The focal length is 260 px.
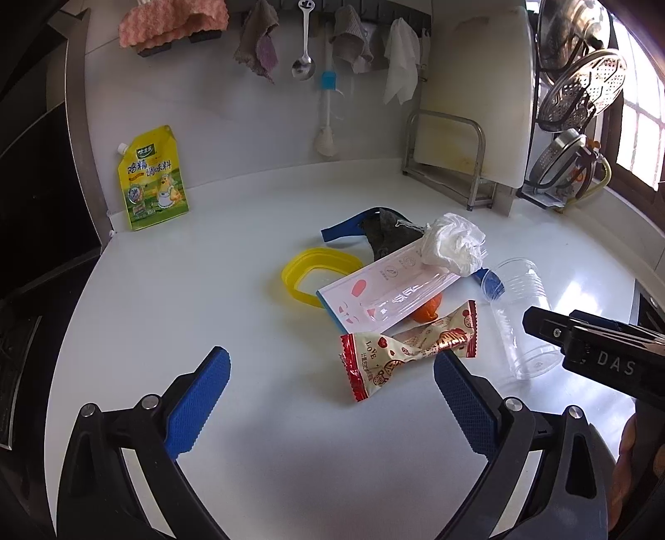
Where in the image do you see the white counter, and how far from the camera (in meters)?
(249, 415), 0.149 meters

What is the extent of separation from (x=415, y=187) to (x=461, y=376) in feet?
1.601

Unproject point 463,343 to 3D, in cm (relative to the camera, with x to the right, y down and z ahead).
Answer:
(9.8, 4.9, 17.0)

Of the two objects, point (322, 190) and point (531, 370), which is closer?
point (531, 370)

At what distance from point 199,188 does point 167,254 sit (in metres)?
0.176

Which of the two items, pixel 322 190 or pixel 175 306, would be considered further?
pixel 322 190

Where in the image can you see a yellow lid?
(312, 273)

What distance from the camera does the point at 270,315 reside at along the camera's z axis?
0.223 metres

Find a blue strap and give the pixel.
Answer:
(349, 229)

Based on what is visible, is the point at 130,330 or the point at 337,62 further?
the point at 337,62

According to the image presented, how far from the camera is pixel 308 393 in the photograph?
0.541ft

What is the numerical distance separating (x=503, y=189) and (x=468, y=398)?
49.7 cm

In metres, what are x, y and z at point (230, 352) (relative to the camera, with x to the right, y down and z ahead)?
(-0.082, 0.061, 0.189)

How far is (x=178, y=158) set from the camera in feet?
1.180

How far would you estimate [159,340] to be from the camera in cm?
19.2

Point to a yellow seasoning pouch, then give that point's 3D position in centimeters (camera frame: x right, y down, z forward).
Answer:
(153, 178), at (-32.3, -17.9, 35.1)

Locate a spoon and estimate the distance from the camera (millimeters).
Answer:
(305,60), 314 millimeters

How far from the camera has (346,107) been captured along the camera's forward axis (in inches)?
17.00

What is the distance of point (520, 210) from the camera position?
16.38 inches

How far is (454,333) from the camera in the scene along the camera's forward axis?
171 mm

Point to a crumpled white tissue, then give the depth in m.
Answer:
(455,243), 0.187 m

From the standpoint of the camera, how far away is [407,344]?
17.8 cm

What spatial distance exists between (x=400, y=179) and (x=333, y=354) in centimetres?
46.6
